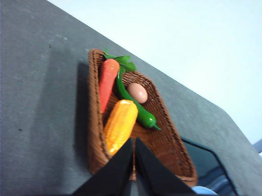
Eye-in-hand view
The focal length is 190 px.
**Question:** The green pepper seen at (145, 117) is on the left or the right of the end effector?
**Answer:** right

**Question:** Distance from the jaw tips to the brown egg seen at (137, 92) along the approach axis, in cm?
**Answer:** 31.5 cm

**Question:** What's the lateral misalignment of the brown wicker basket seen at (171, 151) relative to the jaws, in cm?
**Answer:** right 7.1 cm

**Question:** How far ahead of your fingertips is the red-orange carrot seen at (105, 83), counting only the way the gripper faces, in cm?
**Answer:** 24.5 cm

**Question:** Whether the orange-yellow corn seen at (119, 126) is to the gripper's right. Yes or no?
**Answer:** no

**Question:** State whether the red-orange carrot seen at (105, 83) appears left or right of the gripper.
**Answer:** left

